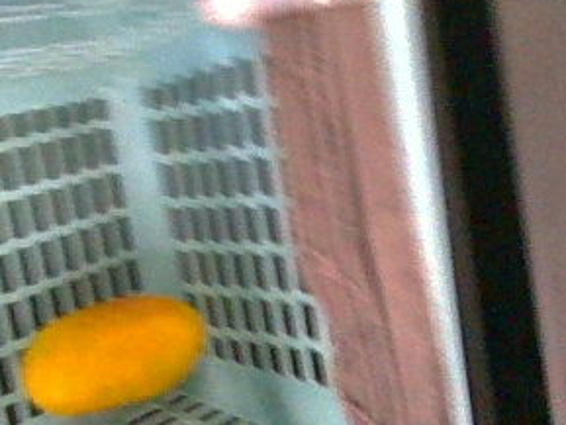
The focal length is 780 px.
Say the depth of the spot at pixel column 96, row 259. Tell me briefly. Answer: The spot at pixel column 96, row 259 is at a depth of 469 millimetres.
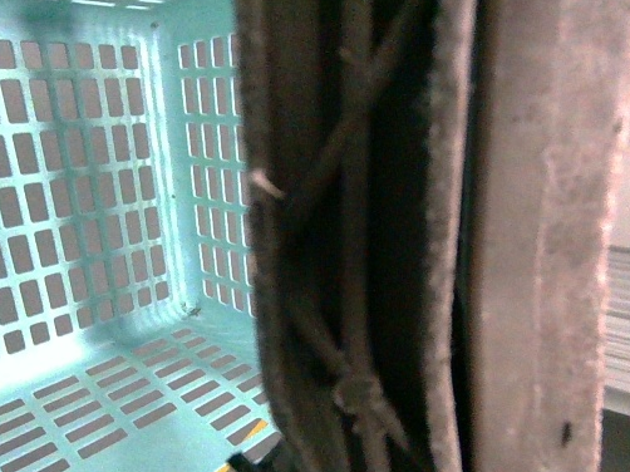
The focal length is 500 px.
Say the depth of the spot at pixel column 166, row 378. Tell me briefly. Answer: The spot at pixel column 166, row 378 is at a depth of 309 millimetres.
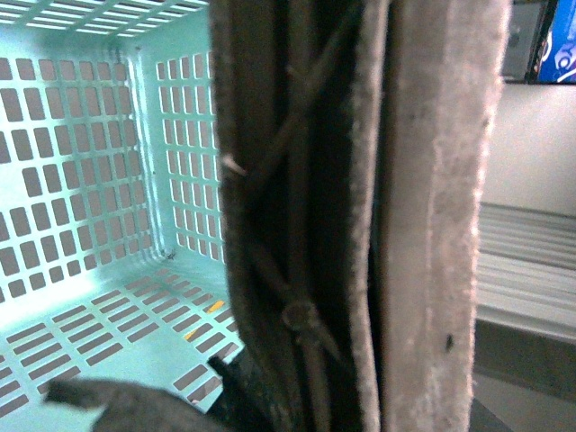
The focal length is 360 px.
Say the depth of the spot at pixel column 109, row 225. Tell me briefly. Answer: The spot at pixel column 109, row 225 is at a depth of 317 millimetres.
